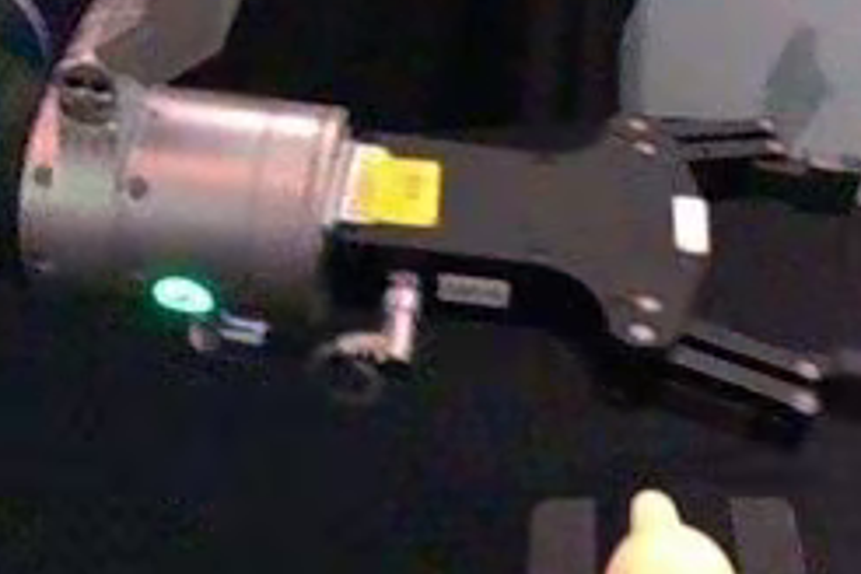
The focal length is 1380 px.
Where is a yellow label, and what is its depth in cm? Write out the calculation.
Pixel: (397, 190)
Opposite edges: (347, 181), (443, 200)
Apparent size = √((443 − 347)² + (200 − 181)²) = 98 px
True size ≈ 2.5 cm
Depth = focal length × true size ÷ apparent size = 1380 × 2.5 ÷ 98 = 35.2 cm
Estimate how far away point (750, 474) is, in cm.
50.2
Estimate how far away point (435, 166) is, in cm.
36.9
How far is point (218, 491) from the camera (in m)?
0.468
